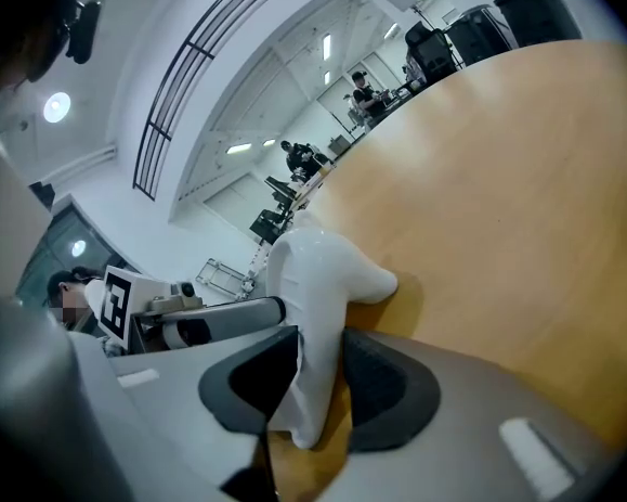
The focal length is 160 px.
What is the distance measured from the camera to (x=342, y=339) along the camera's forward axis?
0.334ft

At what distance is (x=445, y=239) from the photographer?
105mm

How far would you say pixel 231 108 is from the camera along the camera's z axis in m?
2.41

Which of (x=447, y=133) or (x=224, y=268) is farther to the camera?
(x=224, y=268)

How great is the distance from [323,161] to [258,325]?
12.455 feet

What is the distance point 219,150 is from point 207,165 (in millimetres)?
468

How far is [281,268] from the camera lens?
132 millimetres

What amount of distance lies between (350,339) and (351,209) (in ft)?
0.72

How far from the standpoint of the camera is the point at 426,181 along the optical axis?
155 mm

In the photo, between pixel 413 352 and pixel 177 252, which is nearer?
pixel 413 352

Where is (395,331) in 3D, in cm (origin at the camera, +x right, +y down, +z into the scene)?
(5.6, 5.6, 9.9)

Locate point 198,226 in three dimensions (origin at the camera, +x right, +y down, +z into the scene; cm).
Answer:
(-295.5, -63.6, 378.1)

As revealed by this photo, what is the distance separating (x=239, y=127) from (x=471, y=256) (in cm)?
470.0

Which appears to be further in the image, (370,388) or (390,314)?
(390,314)

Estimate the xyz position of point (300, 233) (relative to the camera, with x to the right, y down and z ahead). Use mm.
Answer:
(-9, -12, 114)

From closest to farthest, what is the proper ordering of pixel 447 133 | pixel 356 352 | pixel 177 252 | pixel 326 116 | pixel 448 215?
pixel 356 352
pixel 448 215
pixel 447 133
pixel 177 252
pixel 326 116

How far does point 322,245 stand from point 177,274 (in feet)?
13.33

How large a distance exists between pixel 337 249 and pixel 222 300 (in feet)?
12.95

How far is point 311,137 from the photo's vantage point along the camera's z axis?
4.89 metres

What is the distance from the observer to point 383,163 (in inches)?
10.65

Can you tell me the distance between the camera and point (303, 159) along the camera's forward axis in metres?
3.28

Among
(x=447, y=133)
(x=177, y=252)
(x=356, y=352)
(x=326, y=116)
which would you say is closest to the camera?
(x=356, y=352)

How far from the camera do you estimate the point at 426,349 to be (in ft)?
0.21
